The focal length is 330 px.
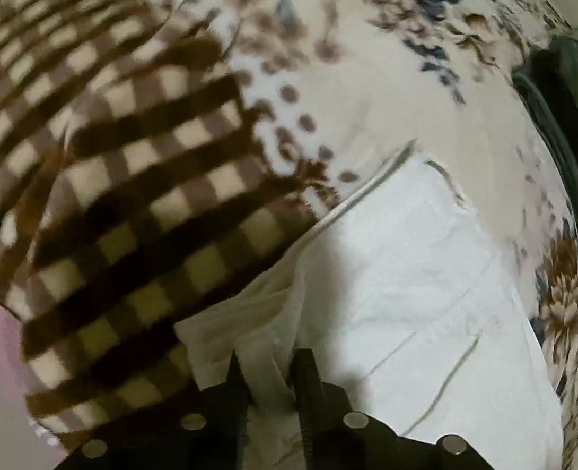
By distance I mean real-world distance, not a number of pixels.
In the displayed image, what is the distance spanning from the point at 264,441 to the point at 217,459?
54 mm

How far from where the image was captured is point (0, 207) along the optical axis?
11.2cm

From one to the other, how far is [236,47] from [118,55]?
0.07 metres

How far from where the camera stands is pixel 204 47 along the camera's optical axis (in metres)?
0.16

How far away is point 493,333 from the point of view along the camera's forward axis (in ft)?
0.55

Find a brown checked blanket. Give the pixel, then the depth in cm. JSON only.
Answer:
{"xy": [115, 189], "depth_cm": 12.4}

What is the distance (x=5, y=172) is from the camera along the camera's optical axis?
0.11 m

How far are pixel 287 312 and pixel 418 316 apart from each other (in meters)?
0.08

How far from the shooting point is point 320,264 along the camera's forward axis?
0.14 meters

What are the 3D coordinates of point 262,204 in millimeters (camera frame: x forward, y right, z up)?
(153, -12, 15)

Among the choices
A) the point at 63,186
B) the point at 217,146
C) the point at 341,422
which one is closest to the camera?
the point at 341,422

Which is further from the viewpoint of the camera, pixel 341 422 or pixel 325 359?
pixel 325 359

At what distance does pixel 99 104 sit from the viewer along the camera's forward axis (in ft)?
0.41

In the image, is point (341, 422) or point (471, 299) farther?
point (471, 299)

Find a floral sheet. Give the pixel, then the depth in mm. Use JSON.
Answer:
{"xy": [369, 45], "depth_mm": 202}

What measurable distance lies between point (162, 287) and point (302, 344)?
0.212ft

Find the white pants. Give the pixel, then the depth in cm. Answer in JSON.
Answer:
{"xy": [412, 295], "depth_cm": 15.4}

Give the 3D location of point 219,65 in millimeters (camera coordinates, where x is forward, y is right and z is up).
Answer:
(159, -37, 95)

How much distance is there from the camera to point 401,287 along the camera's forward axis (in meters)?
0.15

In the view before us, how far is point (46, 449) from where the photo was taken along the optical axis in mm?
113
